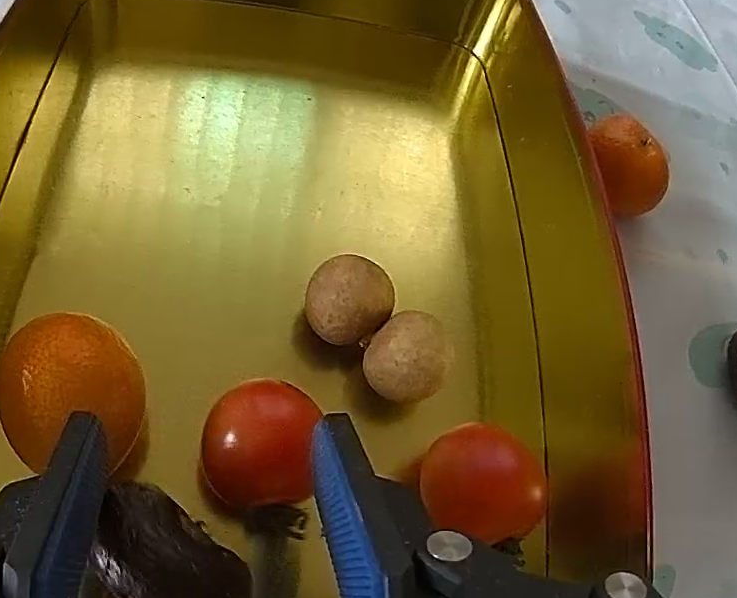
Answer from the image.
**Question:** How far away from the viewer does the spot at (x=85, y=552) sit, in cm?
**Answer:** 8.5 cm

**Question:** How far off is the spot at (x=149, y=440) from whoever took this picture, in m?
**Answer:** 0.149 m

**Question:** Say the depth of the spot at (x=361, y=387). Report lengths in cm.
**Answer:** 17.4 cm

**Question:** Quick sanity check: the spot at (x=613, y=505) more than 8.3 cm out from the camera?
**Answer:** yes

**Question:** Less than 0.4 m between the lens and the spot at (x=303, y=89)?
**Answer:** yes

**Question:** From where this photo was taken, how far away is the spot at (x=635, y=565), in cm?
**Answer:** 12.3 cm

